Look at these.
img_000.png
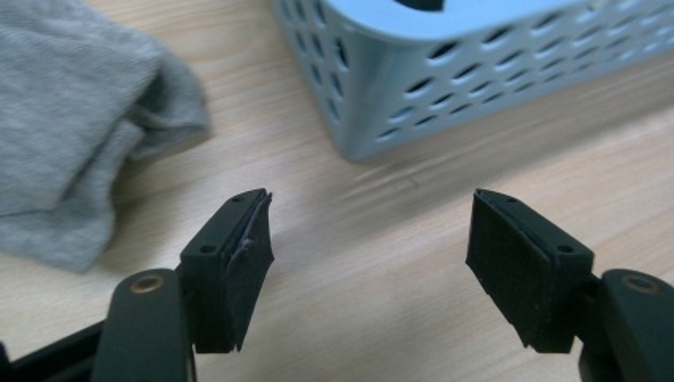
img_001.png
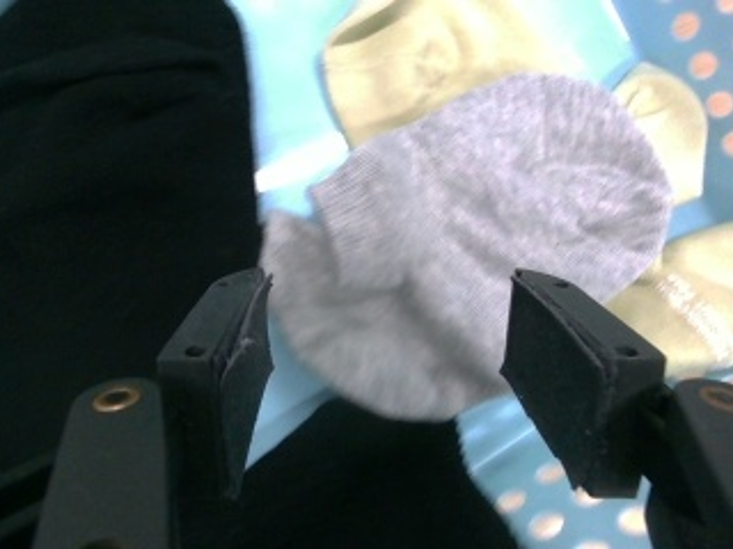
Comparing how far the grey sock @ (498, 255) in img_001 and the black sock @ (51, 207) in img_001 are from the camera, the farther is the grey sock.
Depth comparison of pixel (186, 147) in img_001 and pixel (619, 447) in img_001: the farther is pixel (186, 147) in img_001.
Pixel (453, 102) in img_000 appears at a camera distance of 4.5 in.
